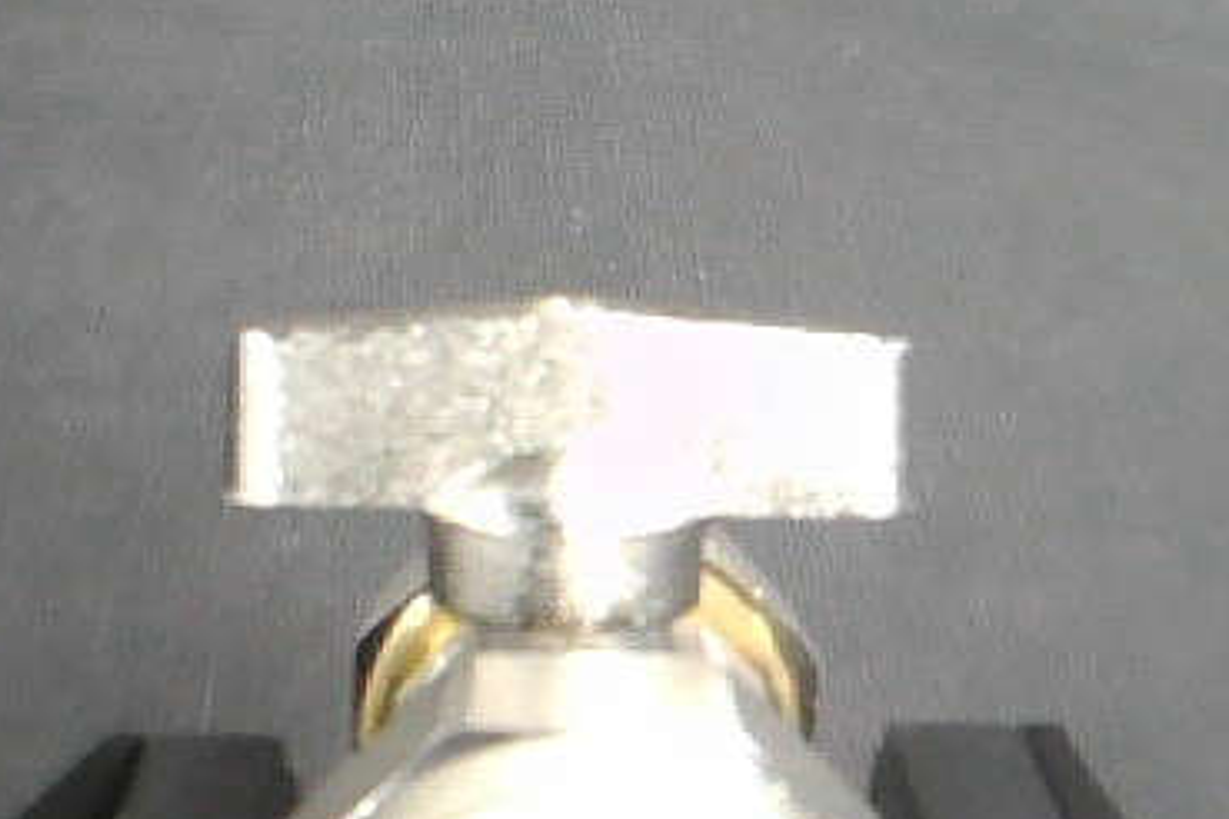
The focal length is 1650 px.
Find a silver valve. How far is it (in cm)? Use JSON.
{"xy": [567, 437], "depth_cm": 10.3}
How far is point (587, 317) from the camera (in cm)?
10.3
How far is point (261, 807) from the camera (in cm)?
10.0
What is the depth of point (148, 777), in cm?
10.1
